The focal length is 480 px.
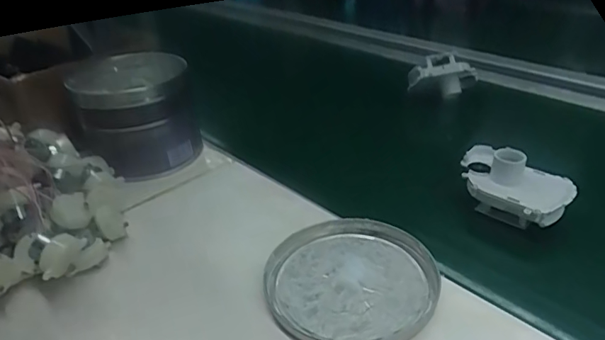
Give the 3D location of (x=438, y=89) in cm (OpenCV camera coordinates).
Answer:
(18.9, -11.2, 67.4)

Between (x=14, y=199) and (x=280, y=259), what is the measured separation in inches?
8.56

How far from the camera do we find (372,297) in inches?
14.34

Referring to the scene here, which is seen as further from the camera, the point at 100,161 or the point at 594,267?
the point at 594,267

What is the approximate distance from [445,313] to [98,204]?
0.998 feet

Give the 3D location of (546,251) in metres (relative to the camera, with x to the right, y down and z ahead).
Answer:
(0.327, 0.109, 0.648)

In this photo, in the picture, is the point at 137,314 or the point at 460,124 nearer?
the point at 137,314

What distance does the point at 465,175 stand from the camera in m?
0.454

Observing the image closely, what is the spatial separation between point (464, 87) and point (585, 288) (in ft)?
1.045

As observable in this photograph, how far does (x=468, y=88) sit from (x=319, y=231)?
1.277 feet

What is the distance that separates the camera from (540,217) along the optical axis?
40.0 centimetres

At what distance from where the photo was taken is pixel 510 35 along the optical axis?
109.1cm

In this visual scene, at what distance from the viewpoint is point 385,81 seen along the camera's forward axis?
0.983m

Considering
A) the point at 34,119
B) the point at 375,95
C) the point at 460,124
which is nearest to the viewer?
the point at 34,119

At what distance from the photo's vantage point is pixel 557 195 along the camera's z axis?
0.409m

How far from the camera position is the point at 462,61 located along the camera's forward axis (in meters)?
0.667

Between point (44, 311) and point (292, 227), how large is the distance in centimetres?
20.4

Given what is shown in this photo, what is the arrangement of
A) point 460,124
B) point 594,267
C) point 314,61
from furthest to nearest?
point 314,61
point 460,124
point 594,267

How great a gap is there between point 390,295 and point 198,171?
26.8cm

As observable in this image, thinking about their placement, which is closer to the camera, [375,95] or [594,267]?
[594,267]

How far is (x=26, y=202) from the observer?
1.282ft

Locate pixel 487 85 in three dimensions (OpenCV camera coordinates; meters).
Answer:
(0.269, -0.124, 0.706)

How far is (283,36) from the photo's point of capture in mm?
635
